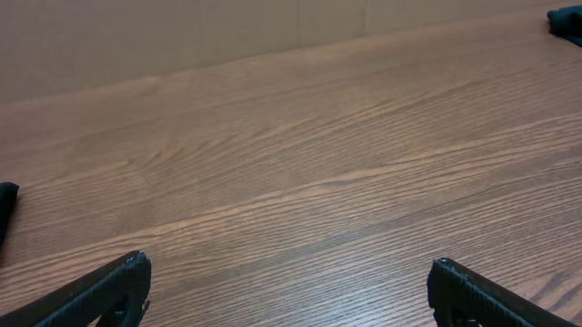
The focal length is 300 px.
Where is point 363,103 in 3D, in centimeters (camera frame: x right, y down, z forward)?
(10.7, -9.2, 44.4)

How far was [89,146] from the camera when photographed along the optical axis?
403mm

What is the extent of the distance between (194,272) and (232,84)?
35.0 cm

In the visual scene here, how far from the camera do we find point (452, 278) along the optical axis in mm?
83

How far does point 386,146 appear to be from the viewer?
364 mm

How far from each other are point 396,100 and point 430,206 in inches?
8.05

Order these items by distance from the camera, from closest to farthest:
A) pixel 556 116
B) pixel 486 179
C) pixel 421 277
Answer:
1. pixel 421 277
2. pixel 486 179
3. pixel 556 116

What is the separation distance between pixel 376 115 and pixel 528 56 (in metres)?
0.347

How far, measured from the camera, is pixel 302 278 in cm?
24.6

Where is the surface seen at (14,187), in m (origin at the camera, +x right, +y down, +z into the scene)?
(-0.303, 0.026, 0.319)

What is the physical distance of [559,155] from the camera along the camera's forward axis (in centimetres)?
33.4

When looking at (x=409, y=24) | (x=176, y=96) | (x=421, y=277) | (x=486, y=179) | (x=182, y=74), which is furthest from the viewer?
(x=409, y=24)

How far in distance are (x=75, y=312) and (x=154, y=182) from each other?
11.85 inches

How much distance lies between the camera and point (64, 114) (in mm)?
473

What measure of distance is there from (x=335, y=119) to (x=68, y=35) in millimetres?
462

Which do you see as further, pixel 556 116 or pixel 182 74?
pixel 182 74

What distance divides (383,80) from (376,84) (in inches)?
0.79

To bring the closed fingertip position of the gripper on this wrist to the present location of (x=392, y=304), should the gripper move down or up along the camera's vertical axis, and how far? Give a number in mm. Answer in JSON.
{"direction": "down", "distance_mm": 74}

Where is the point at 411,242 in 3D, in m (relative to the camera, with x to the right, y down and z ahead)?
(0.107, 0.070, 0.264)

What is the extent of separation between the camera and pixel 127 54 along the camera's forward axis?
1.733 ft

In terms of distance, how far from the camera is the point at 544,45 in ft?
1.815

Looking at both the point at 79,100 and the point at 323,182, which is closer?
the point at 323,182

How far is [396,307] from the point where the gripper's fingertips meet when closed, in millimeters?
170

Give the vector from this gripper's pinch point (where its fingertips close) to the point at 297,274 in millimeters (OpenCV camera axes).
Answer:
(6, 59, 153)

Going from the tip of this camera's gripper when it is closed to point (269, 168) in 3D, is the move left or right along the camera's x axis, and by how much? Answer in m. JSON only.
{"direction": "left", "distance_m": 0.025}

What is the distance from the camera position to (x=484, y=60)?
1.719ft

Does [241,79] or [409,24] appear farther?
[409,24]
